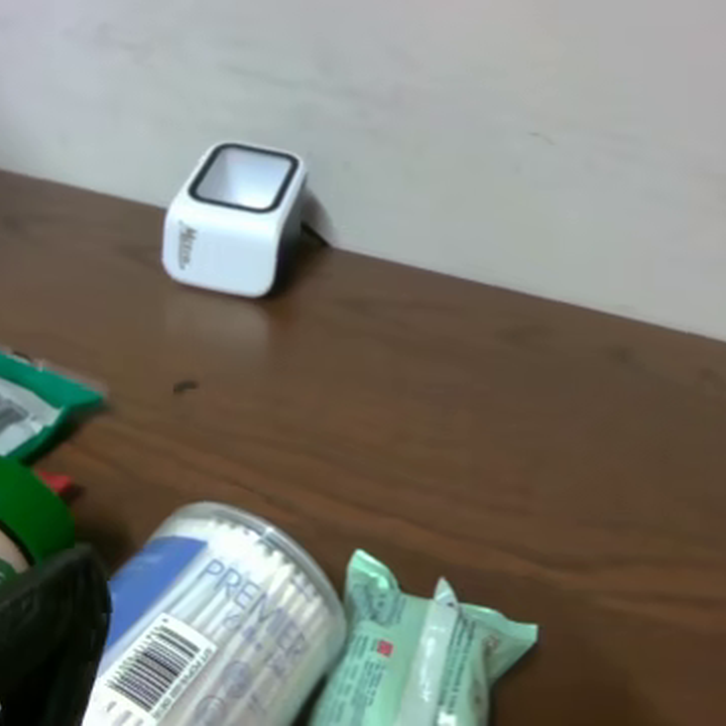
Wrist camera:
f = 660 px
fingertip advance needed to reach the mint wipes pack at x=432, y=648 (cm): 10.2
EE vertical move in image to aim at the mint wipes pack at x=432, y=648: down
